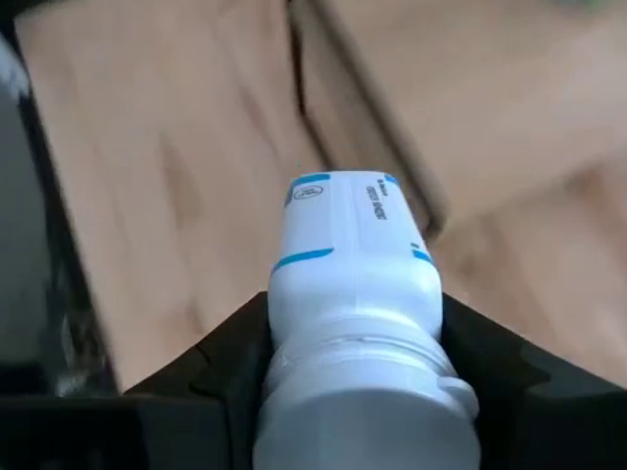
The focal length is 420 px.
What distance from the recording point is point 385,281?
0.09 meters

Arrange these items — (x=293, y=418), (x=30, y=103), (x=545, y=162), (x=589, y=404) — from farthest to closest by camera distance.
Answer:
(x=30, y=103) > (x=545, y=162) > (x=293, y=418) > (x=589, y=404)

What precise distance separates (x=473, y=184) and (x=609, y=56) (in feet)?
0.39

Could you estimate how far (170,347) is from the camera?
38.2 centimetres

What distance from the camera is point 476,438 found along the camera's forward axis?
7.1 centimetres

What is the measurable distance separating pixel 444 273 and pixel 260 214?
0.583 feet

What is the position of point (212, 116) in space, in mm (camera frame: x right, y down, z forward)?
(-106, -123, 440)

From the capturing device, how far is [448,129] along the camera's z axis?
255mm

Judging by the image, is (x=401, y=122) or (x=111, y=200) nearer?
(x=401, y=122)

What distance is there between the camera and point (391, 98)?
0.870 feet

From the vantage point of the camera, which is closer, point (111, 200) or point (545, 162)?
point (545, 162)

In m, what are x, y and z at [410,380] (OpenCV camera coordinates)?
(0.016, 0.024, 0.070)

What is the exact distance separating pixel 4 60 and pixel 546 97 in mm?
542

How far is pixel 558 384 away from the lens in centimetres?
6.1

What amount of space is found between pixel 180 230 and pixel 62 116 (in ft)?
0.66

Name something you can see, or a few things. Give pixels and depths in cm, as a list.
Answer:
- blue-banded label (337, 219): 10.5 cm

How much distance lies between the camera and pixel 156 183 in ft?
1.40

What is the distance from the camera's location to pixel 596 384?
6.2 cm
